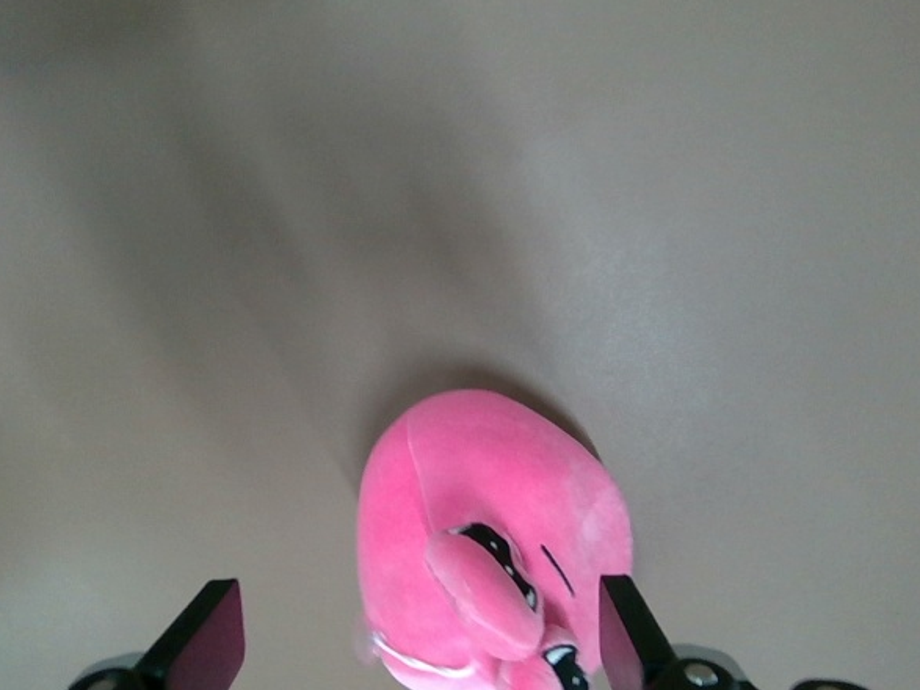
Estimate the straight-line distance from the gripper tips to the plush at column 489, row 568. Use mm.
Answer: 92 millimetres, roughly.
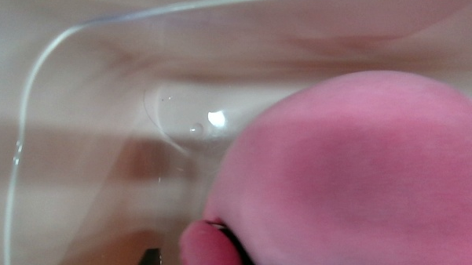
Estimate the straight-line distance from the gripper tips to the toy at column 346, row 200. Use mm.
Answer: 84 millimetres, roughly.
